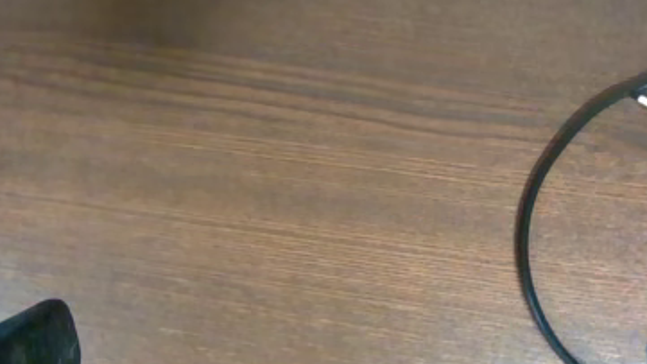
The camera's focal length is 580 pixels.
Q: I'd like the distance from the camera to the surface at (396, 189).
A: Approximately 0.347 m.
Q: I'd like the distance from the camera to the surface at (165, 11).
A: Approximately 0.380 m.
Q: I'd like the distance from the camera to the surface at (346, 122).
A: Approximately 0.356 m.
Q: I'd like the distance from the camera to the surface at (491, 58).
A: Approximately 0.350 m.
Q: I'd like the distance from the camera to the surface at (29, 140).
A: Approximately 0.380 m.
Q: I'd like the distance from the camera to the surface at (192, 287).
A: Approximately 0.354 m.
